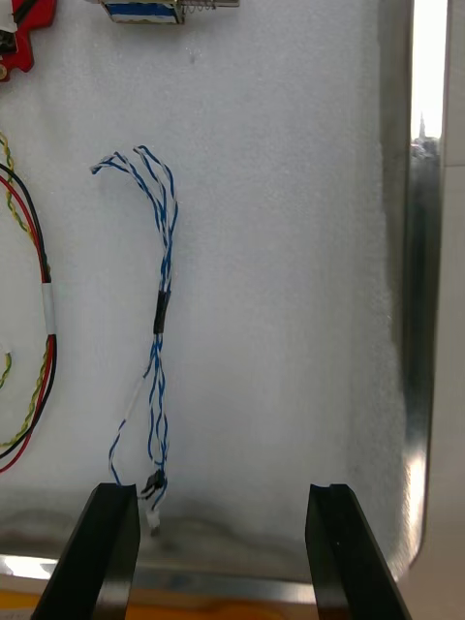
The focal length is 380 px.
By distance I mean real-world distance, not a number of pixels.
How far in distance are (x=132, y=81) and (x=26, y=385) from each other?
15.0cm

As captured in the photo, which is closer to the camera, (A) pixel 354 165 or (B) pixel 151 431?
(A) pixel 354 165

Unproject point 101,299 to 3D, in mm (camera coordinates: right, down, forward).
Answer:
(-57, -5, 177)

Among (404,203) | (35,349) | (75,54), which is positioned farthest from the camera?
(35,349)

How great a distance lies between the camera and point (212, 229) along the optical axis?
0.541ft

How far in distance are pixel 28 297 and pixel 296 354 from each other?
129mm

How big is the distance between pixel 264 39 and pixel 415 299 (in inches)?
4.60

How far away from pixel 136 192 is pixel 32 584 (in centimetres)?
22.9

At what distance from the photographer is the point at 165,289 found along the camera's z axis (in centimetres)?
17.2

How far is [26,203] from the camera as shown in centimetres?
17.5

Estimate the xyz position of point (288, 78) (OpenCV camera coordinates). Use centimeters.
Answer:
(2.5, -9.2, 15.1)

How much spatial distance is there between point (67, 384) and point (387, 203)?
16.6 cm

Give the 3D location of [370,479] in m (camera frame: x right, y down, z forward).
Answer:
(0.065, 0.076, 0.170)

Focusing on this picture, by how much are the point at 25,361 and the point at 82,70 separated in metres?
0.136

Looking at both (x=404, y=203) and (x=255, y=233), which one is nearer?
(x=404, y=203)

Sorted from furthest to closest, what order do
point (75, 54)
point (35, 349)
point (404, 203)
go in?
point (35, 349) > point (75, 54) > point (404, 203)

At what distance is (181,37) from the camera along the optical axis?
6.06 inches

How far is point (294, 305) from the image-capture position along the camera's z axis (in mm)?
166

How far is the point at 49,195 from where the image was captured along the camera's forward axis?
173 mm

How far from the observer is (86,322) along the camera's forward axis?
180 millimetres

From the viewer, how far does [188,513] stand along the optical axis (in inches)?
7.42

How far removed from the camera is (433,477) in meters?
0.175

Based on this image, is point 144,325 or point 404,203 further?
point 144,325
